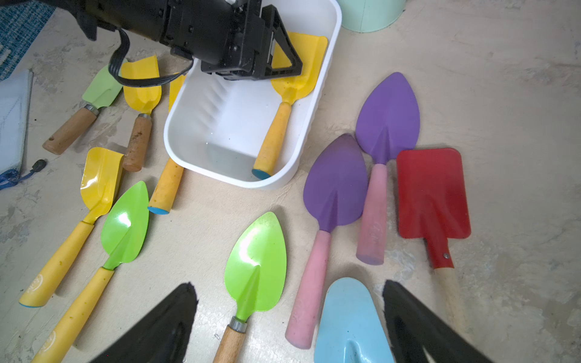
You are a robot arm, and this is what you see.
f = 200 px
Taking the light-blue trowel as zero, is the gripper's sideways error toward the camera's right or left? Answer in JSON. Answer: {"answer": "left"}
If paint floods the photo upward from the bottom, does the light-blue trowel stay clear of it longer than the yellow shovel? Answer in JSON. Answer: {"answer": "no"}
